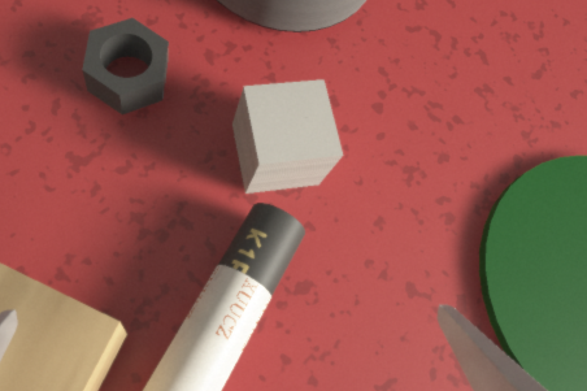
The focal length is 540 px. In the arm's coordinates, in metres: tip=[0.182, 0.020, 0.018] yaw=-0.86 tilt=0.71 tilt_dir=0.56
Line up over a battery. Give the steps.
Battery: at (224, 316)
Spot straight below the gripper: (209, 332)
Offset right in the picture ≈ 0.004 m
Offset up in the picture ≈ 0.005 m
Picture right, in the arm's axes = (cos(yaw), sin(yaw)) = (cos(-0.86), sin(-0.86)) = (0.652, -0.758)
Picture up, in the arm's axes = (-sin(yaw), cos(yaw)) = (0.758, 0.652)
Move = offset right × picture right + offset up × picture up = 0.004 × (0.652, -0.758) + 0.005 × (0.758, 0.652) = (0.006, 0.000) m
New position = tip + move = (0.182, 0.020) + (0.006, 0.000) = (0.188, 0.020) m
Distance to move = √(0.006² + 0.000²) = 0.006 m
Lined up before moving (within 0.02 m)? 0.006 < 0.02, so yes
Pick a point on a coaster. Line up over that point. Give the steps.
Coaster: at (573, 282)
Spot straight below the gripper: (209, 332)
Offset right in the picture ≈ 0.123 m
Offset up in the picture ≈ 0.017 m
Picture right, in the arm's axes = (cos(yaw), sin(yaw)) = (cos(-0.86), sin(-0.86)) = (0.652, -0.758)
Picture up, in the arm's axes = (-sin(yaw), cos(yaw)) = (0.758, 0.652)
Move = offset right × picture right + offset up × picture up = 0.123 × (0.652, -0.758) + 0.017 × (0.758, 0.652) = (0.093, -0.082) m
New position = tip + move = (0.182, 0.020) + (0.093, -0.082) = (0.275, -0.062) m
Distance to move = √(0.093² + (-0.082)²) = 0.124 m
Lined up before moving (within 0.02 m)? 0.124 ≥ 0.02, so no
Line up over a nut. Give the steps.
Nut: at (120, 47)
Spot straight below the gripper: (209, 332)
Offset right in the picture ≈ -0.029 m
Offset up in the picture ≈ 0.095 m
Picture right, in the arm's axes = (cos(yaw), sin(yaw)) = (cos(-0.86), sin(-0.86)) = (0.652, -0.758)
Picture up, in the arm's axes = (-sin(yaw), cos(yaw)) = (0.758, 0.652)
Move = offset right × picture right + offset up × picture up = -0.029 × (0.652, -0.758) + 0.095 × (0.758, 0.652) = (0.053, 0.084) m
New position = tip + move = (0.182, 0.020) + (0.053, 0.084) = (0.235, 0.104) m
Distance to move = √(0.053² + 0.084²) = 0.099 m
Lined up before moving (within 0.02 m)? 0.099 ≥ 0.02, so no
